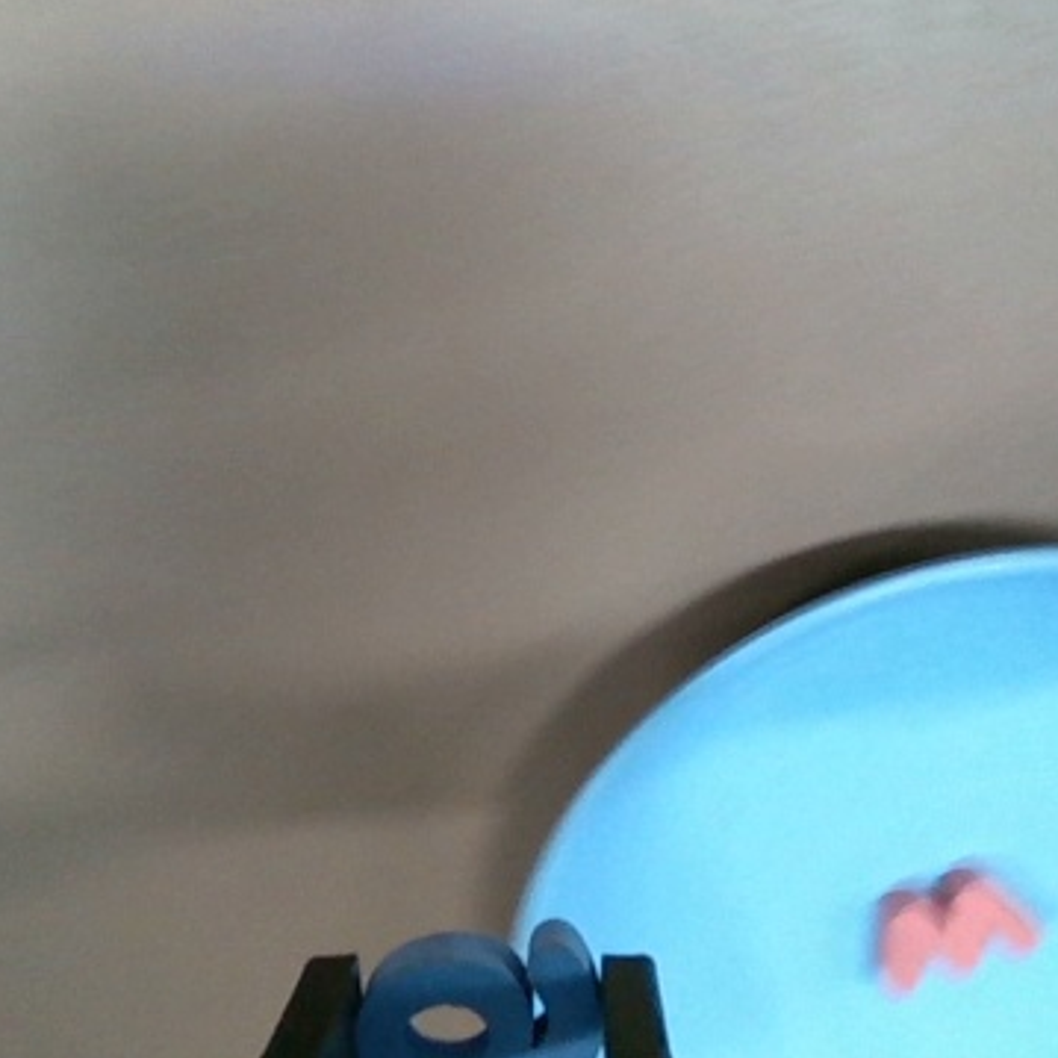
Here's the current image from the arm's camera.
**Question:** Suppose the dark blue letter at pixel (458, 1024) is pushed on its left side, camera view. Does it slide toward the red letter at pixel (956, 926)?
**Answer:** yes

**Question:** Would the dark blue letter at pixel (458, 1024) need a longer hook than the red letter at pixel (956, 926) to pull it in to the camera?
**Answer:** no

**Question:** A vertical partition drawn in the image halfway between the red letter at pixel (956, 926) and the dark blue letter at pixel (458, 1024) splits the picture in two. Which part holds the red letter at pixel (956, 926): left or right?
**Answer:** right

